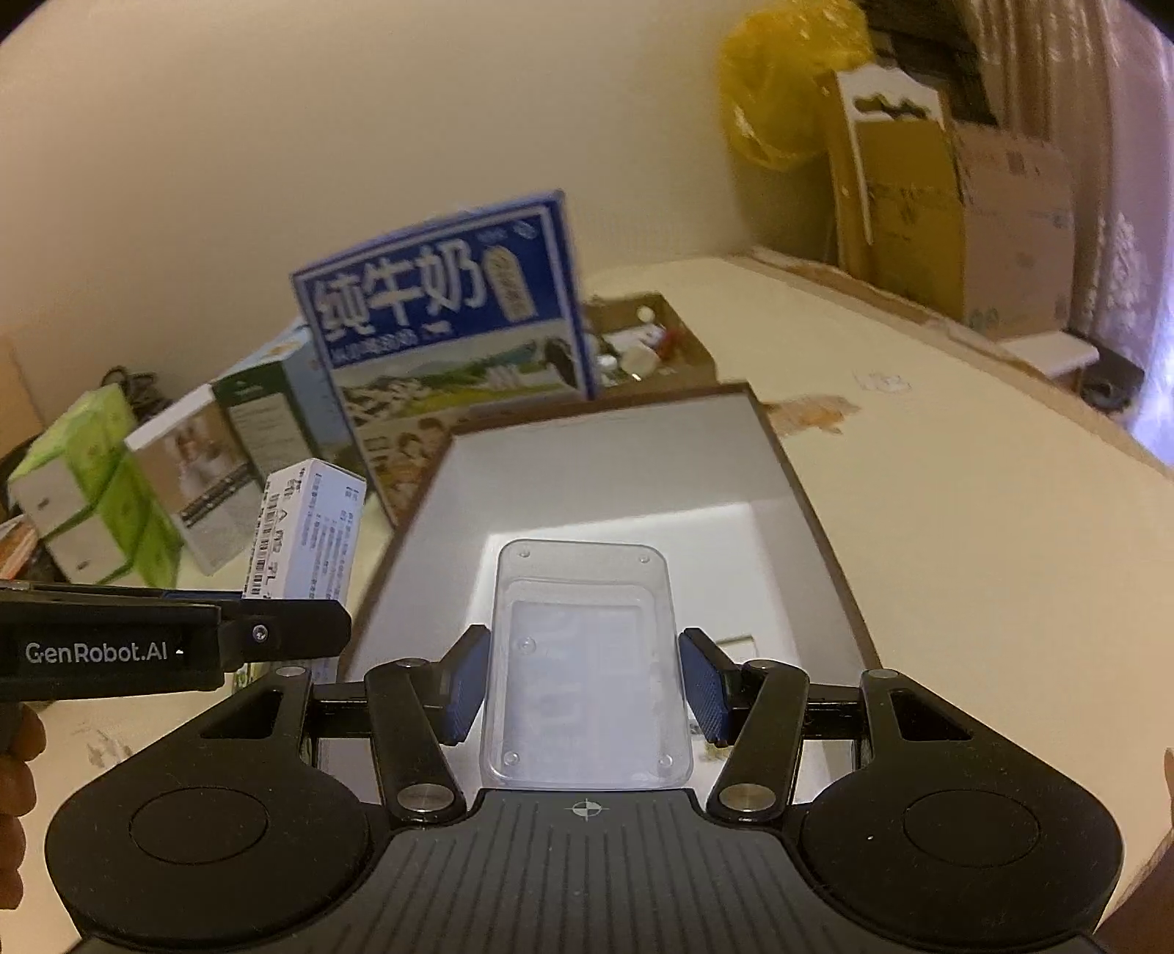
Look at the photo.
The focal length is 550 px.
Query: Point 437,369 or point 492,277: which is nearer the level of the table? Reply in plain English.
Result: Of point 437,369 and point 492,277, point 437,369 is lower.
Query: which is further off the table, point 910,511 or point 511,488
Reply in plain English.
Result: The one that's higher is point 511,488.
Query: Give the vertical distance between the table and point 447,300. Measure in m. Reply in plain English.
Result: Relative to the table, the height of point 447,300 is 0.219 m.
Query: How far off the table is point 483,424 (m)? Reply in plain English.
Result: Measured up from the table, point 483,424 is at 0.114 m.
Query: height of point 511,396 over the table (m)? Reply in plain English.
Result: Measured up from the table, point 511,396 is at 0.129 m.
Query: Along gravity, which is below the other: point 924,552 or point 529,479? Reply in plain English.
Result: Of point 924,552 and point 529,479, point 924,552 is lower.
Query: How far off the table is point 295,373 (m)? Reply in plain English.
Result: Point 295,373 is 0.175 m above the table.
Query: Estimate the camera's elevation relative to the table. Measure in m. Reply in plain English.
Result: The camera is 0.310 m above the table.
